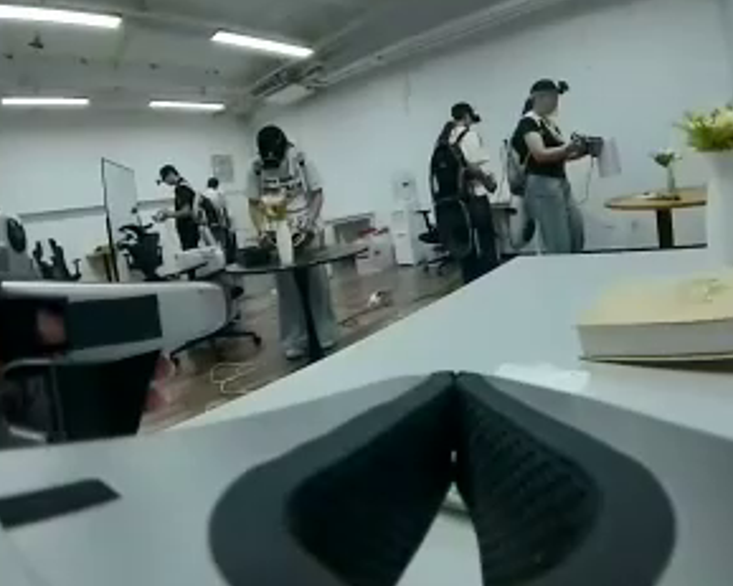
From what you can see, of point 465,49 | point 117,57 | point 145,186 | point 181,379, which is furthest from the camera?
point 145,186

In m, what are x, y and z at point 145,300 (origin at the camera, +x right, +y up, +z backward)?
(-0.097, -0.007, -0.168)

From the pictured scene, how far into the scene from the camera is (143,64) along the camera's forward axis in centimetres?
522.8

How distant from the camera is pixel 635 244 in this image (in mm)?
3215

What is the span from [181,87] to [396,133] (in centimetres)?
389.1

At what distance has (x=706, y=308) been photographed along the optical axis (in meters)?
0.316

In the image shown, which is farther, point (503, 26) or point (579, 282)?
point (503, 26)

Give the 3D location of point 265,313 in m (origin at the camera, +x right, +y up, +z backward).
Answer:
(-1.029, -0.221, -4.038)

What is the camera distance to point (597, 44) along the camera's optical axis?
9.271ft

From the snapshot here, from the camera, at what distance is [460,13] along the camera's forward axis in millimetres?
3703

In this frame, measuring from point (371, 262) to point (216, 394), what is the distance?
3089 millimetres

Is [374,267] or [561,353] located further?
[374,267]

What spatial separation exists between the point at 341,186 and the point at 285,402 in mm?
5890

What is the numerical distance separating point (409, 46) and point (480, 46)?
898mm

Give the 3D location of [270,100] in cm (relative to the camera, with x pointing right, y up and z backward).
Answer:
(-180.7, 323.5, -615.2)

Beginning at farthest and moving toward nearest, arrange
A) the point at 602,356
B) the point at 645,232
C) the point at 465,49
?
the point at 465,49 > the point at 645,232 > the point at 602,356

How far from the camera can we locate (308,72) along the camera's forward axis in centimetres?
531.3

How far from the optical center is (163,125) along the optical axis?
19.371 feet

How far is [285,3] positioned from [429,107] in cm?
244.6

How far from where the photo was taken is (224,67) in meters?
5.777

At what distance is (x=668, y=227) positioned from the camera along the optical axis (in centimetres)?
183.6

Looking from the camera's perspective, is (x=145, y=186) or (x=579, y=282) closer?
(x=579, y=282)

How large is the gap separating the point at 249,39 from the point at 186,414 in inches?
149.39
